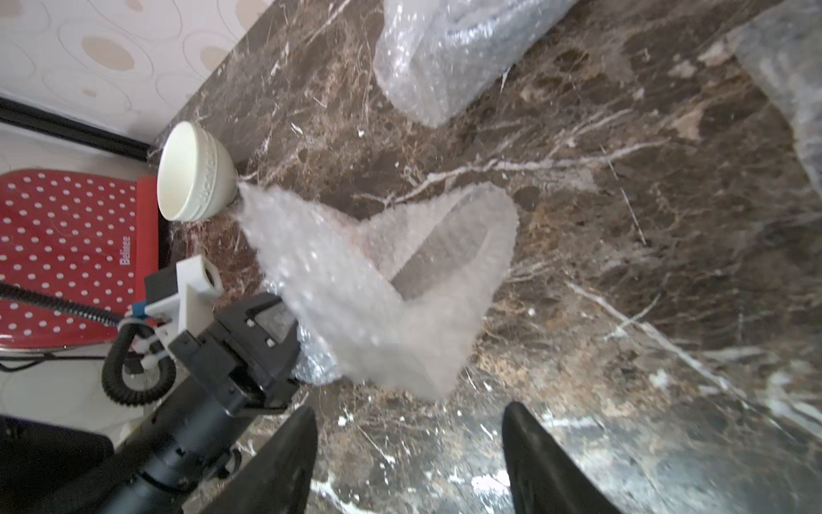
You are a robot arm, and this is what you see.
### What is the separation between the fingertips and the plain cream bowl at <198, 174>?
about 360 millimeters

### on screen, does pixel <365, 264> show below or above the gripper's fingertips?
above

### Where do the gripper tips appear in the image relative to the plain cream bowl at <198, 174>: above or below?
below

